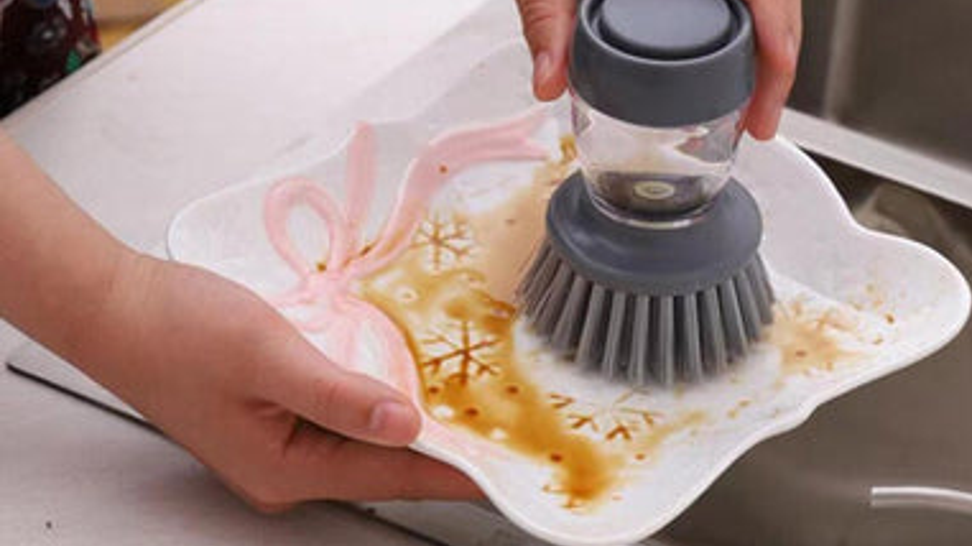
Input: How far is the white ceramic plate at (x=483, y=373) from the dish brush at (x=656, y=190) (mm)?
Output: Looks like 71 mm.
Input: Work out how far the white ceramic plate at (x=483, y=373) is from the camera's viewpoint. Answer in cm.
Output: Depth: 92.5 cm.
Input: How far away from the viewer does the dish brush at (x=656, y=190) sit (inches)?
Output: Approximately 36.0 in.
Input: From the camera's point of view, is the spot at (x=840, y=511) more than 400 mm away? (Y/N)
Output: Y
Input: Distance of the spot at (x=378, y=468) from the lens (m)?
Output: Depth: 0.887 m.
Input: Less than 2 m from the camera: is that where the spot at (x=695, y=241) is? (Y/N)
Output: Y
